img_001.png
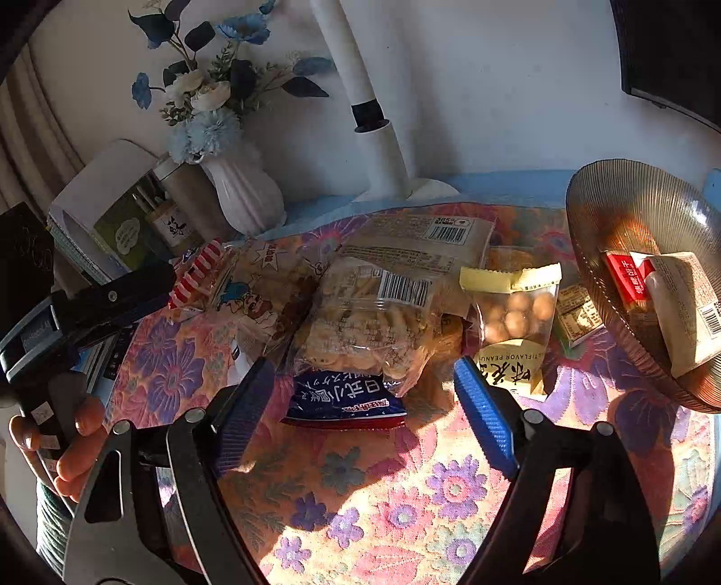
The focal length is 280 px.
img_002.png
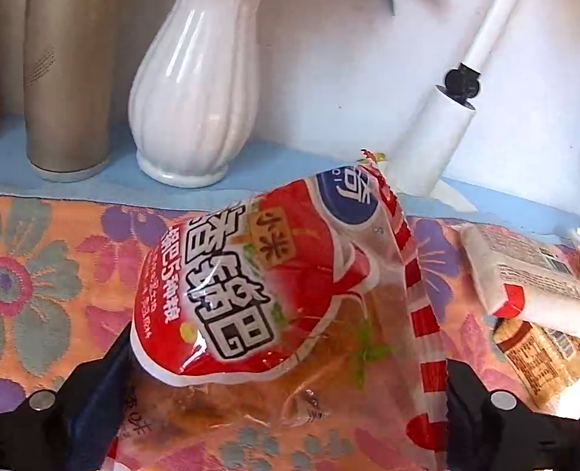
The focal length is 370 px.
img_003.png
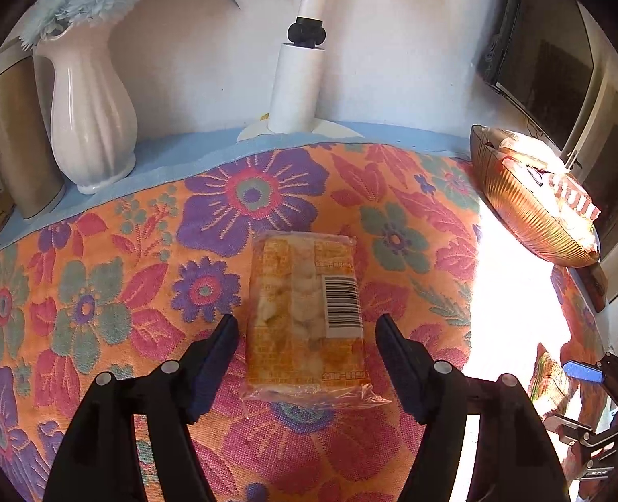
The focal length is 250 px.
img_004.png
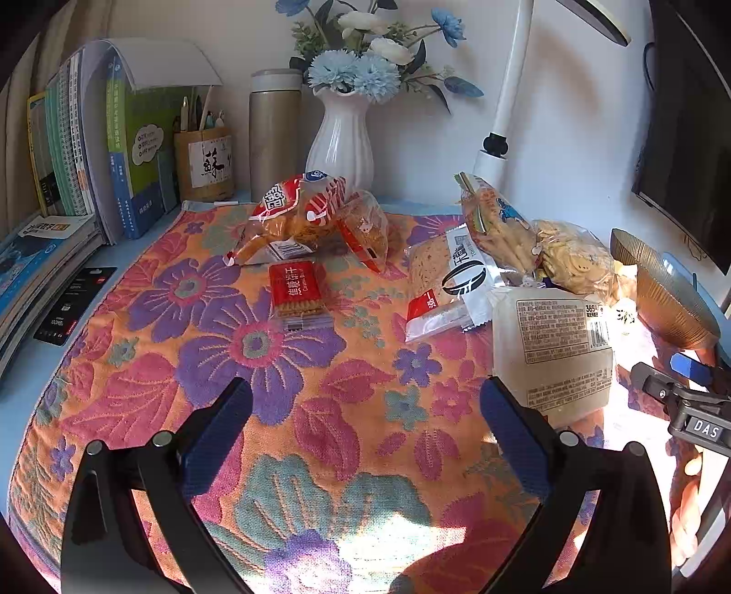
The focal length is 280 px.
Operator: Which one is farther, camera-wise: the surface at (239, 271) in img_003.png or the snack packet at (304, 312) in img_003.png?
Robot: the surface at (239, 271) in img_003.png
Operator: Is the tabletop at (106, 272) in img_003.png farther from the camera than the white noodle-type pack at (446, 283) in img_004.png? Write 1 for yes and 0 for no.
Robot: 0
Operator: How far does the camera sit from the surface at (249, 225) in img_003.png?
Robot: approximately 16.3 centimetres
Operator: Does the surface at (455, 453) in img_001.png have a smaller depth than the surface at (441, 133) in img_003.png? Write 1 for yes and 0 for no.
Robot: 1
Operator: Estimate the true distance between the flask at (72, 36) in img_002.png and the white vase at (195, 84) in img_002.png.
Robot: approximately 8.7 centimetres
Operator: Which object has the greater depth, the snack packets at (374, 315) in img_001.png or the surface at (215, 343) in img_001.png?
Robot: the surface at (215, 343) in img_001.png
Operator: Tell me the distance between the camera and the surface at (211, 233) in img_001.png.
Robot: approximately 42.1 centimetres
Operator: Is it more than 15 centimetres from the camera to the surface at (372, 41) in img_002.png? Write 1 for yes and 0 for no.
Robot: 1
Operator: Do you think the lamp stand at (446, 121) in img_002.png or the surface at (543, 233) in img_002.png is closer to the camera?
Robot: the lamp stand at (446, 121) in img_002.png
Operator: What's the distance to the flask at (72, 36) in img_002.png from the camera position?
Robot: approximately 17.1 centimetres
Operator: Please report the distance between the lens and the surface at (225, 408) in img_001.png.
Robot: approximately 7.6 centimetres
